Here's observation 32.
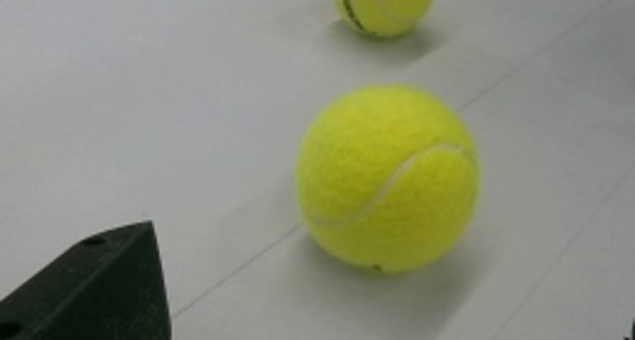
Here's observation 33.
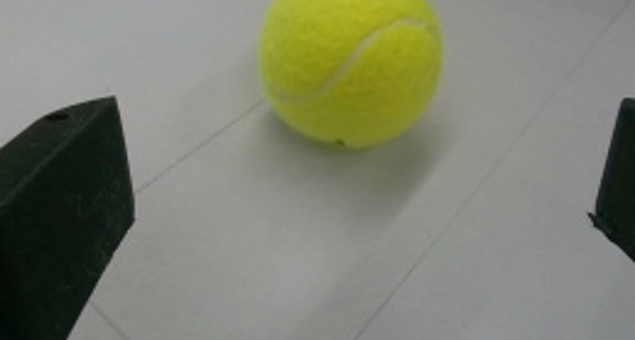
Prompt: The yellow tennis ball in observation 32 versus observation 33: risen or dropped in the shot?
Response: Dropped.

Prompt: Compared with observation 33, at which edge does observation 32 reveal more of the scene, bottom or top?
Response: Top.

